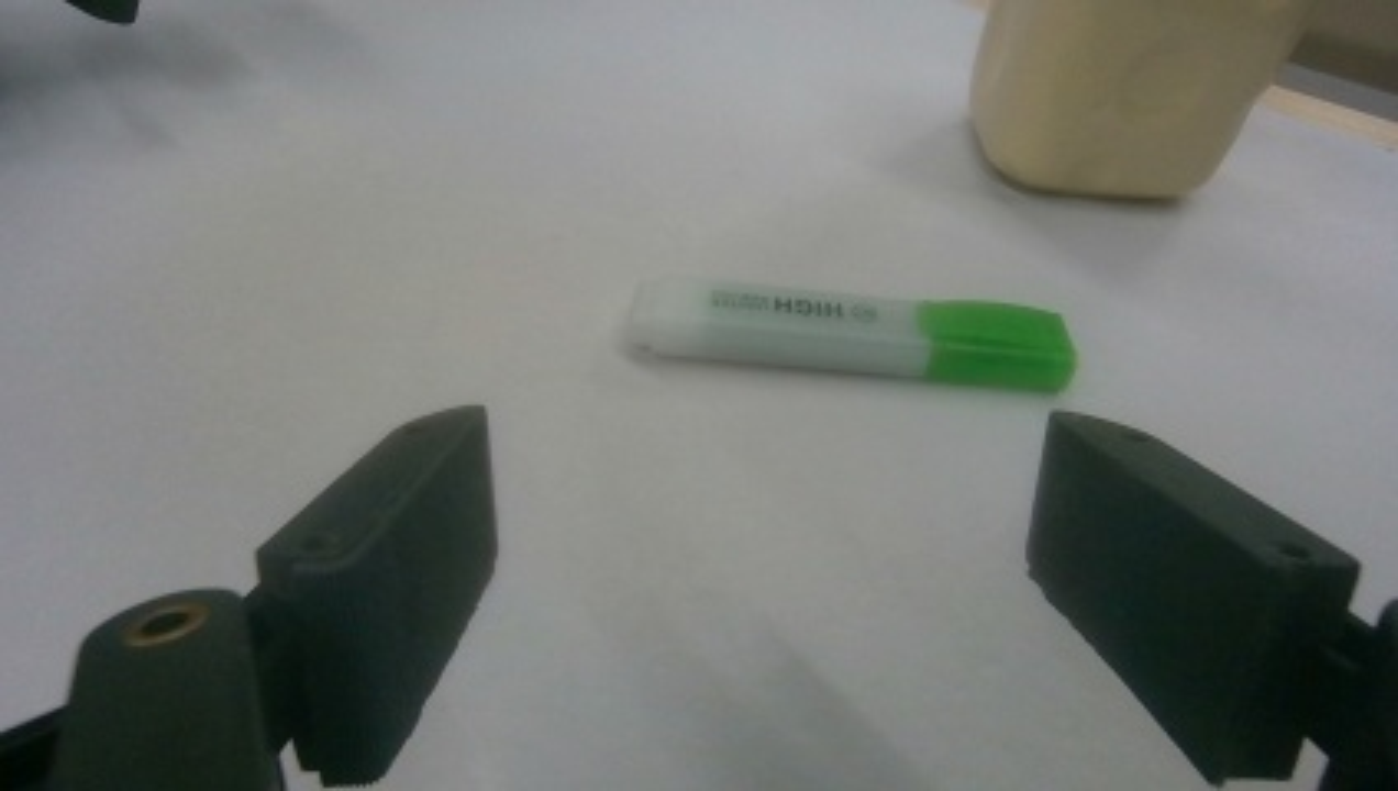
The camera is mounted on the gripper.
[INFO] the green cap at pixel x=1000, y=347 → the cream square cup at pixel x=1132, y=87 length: 0.113 m.
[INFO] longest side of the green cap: 0.039 m.
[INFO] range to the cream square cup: 0.232 m.
